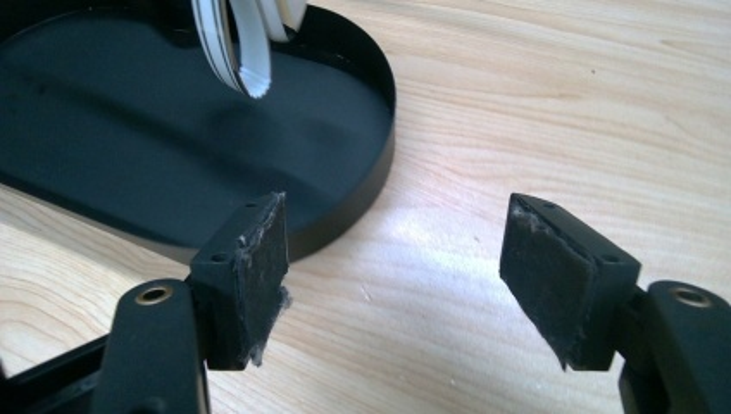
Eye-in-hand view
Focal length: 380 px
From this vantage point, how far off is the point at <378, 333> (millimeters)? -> The depth is 156 mm.
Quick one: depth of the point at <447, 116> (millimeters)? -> Close to 209 mm.
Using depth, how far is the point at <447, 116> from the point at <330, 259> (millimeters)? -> Estimated: 103 mm.
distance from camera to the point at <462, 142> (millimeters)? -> The point at <462, 142> sits about 200 mm away.
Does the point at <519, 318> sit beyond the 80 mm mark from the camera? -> Yes.
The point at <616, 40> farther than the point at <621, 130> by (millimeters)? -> About 32 mm.
